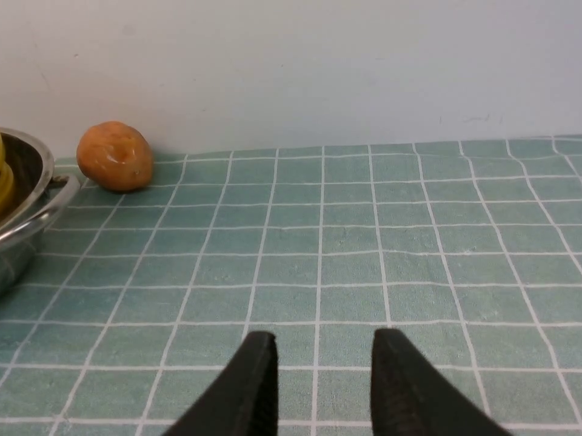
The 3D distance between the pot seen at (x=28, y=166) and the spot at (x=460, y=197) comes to 0.36 metres.
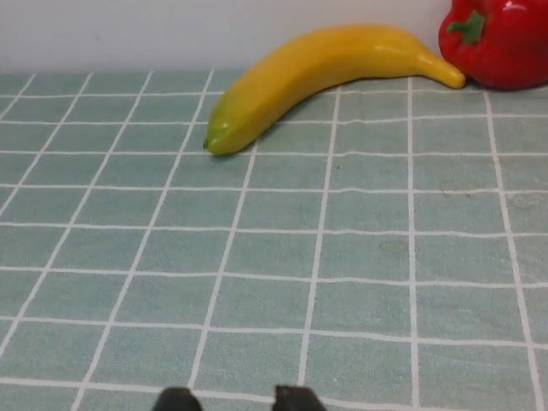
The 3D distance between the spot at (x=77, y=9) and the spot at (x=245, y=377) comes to 0.34 metres.
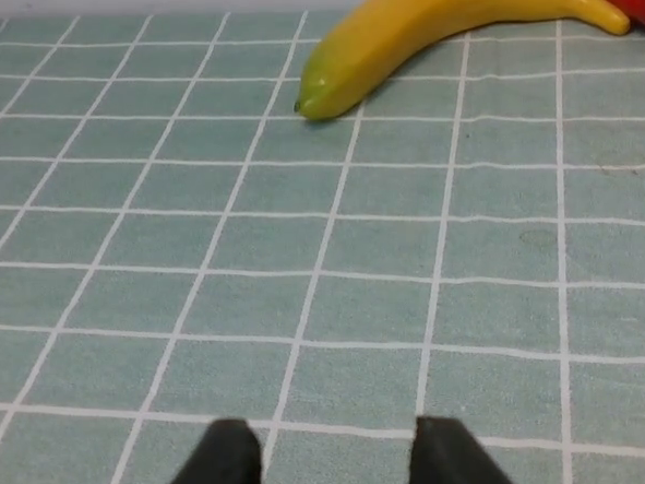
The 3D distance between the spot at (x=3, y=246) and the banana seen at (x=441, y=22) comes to 0.25 metres.
